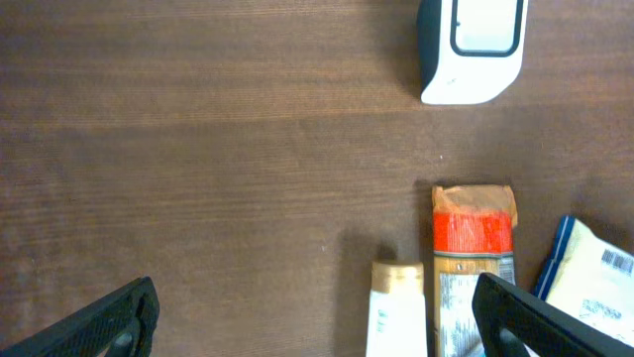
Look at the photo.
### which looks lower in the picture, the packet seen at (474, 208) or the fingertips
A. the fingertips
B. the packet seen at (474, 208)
A

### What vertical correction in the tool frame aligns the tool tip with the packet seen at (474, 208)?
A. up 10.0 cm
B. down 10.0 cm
B

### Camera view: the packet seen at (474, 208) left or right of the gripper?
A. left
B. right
B

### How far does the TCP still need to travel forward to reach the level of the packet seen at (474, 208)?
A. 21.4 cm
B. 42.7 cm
A

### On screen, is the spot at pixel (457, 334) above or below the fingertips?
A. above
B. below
B

